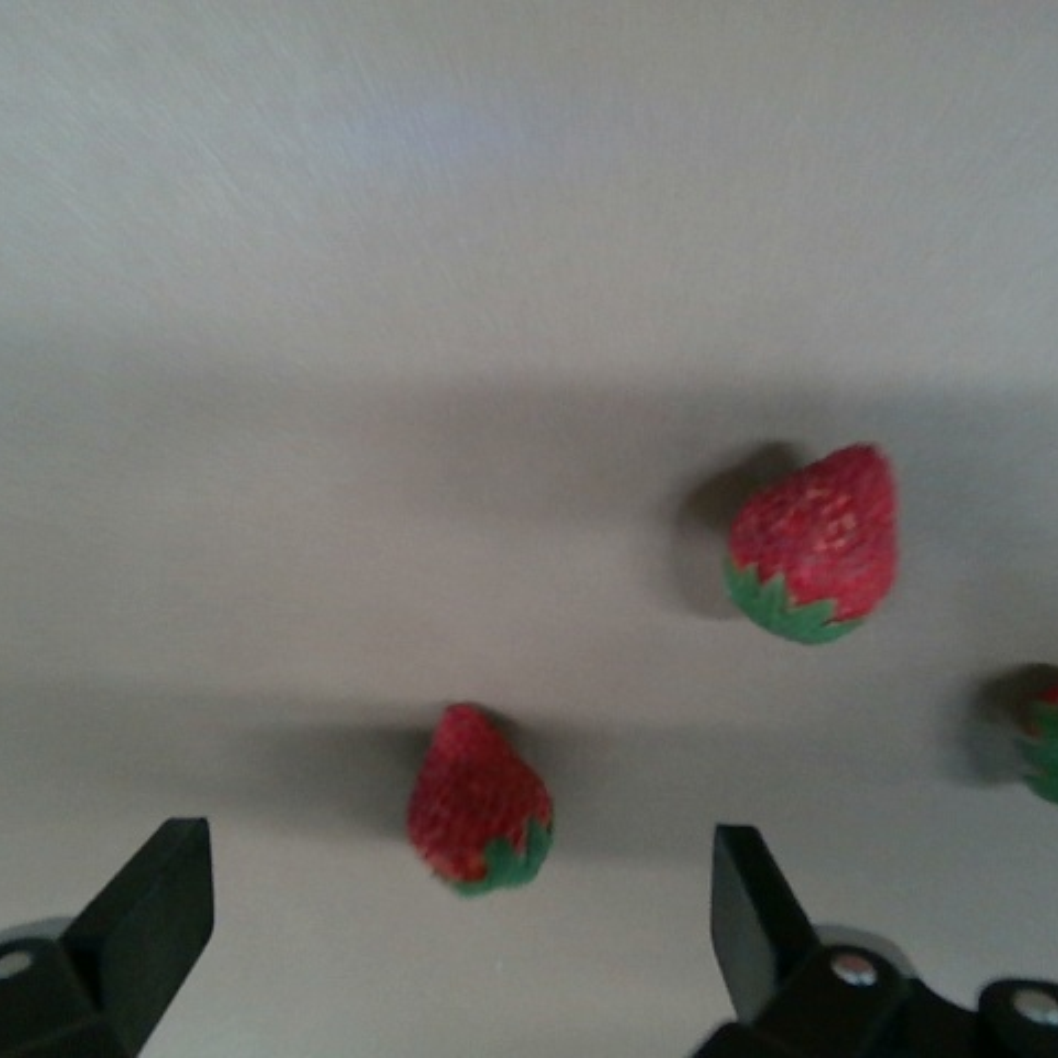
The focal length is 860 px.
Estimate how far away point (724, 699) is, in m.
0.196
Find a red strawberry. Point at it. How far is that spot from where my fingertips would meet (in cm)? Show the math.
Where the fingertips would meet: at (469, 843), depth ≈ 16.4 cm
Red strawberry: at (479, 810), depth ≈ 17.9 cm
Ahead = object depth - fingertip depth = 17.9 - 16.4 = 1.5 cm
Right of the fingertips ≈ 0.1 cm
Down from the fingertips ≈ -0.1 cm
Total distance = √(ahead² + right² + down²) = √(1.5² + 0.1² + (-0.1)²) = 1.5 cm
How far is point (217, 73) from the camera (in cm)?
15.7
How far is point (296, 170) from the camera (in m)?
0.163
